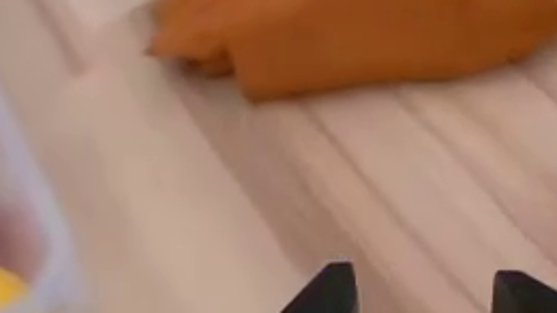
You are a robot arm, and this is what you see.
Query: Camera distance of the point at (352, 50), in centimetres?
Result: around 34.5 cm
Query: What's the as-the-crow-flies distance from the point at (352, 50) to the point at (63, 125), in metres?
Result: around 0.167 m
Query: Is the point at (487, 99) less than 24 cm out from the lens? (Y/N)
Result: N
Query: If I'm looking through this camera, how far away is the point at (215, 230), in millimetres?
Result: around 336 mm
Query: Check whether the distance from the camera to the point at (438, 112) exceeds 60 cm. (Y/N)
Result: N
